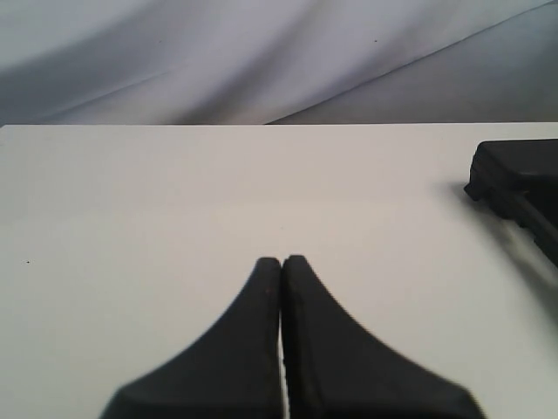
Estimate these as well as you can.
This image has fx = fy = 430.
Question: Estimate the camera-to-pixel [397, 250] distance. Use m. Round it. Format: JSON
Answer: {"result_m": 0.42}

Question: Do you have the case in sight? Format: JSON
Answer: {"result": true}

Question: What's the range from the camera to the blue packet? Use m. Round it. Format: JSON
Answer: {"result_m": null}

